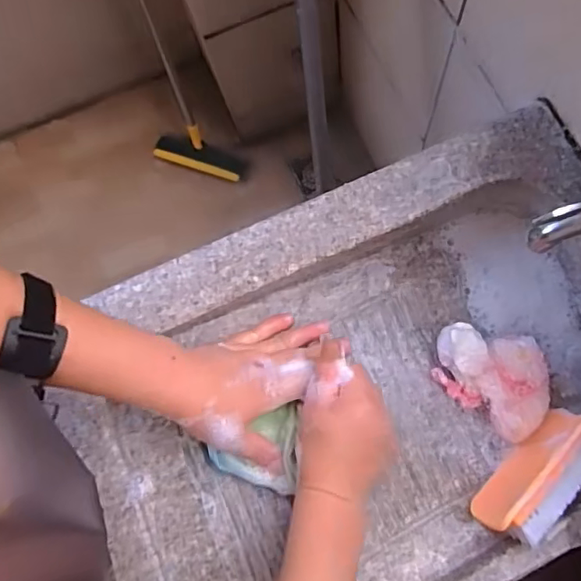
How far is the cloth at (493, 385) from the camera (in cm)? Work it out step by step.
Edge pixels: (512, 336), (512, 444)
Actual span ≈ 10.5 cm
Span in the image = 444 - 336 = 108 px
Focal length ≈ 550 px
Depth = focal length × actual span / span in the image = 550 × 10.5 / 108 = 53.5 cm
